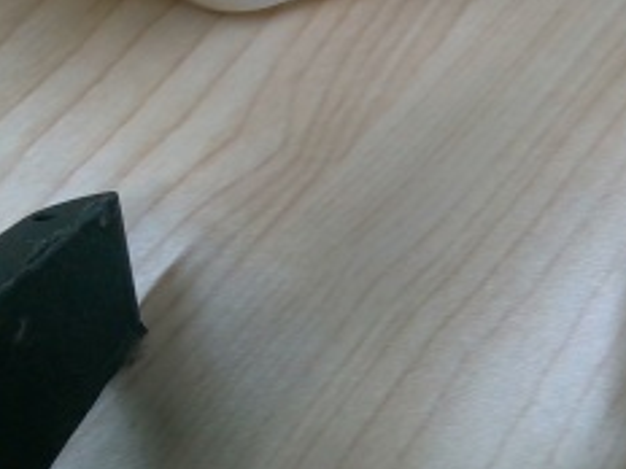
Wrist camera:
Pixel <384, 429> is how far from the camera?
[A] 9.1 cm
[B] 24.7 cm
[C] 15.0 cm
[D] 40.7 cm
A
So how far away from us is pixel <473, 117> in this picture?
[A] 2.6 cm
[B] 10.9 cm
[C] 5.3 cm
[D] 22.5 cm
B
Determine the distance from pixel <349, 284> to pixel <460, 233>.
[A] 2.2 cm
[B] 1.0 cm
A
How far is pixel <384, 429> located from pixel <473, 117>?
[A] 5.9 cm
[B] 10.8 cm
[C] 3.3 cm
A
